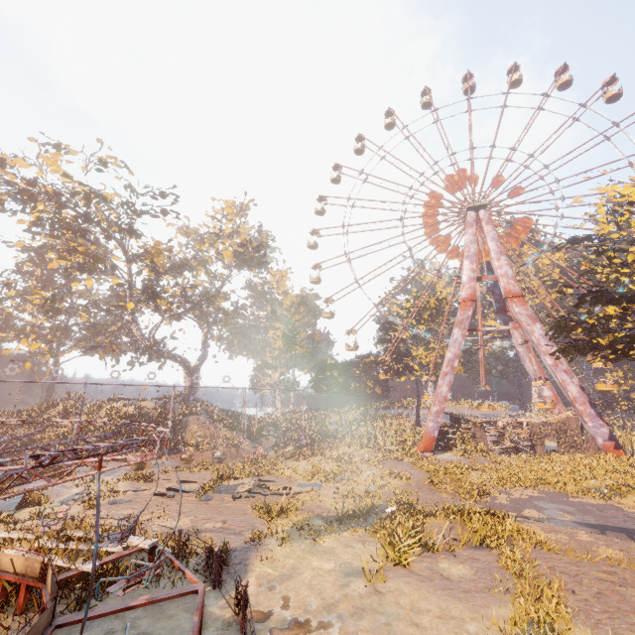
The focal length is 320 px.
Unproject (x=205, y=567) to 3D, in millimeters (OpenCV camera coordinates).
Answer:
(-3285, 7344, 9344)

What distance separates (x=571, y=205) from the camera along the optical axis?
36562mm

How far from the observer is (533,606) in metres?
7.39

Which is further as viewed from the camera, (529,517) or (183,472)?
(183,472)

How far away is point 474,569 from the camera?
9.38m

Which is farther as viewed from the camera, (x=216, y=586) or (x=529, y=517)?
(x=529, y=517)

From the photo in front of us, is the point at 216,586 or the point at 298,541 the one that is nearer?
the point at 216,586

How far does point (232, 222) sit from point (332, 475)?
39.3 meters

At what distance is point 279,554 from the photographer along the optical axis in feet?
32.9

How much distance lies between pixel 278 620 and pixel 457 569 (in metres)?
5.48

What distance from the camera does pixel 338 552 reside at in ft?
34.0

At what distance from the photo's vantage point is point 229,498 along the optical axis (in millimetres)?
16672

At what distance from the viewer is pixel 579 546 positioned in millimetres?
11000

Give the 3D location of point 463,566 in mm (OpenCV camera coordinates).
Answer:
(4404, 7480, 9555)

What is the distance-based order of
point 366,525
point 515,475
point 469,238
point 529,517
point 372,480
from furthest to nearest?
1. point 469,238
2. point 515,475
3. point 372,480
4. point 529,517
5. point 366,525

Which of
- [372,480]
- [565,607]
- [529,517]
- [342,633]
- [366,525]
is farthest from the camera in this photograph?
[372,480]

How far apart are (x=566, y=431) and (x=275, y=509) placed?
29087mm

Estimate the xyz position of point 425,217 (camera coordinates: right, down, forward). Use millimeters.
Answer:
(13753, -12739, 40562)

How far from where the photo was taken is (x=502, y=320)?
37594mm

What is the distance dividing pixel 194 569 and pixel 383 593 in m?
5.36

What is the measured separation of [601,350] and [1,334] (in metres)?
69.9

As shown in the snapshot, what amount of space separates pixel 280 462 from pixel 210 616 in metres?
17.4

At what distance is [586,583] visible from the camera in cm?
866
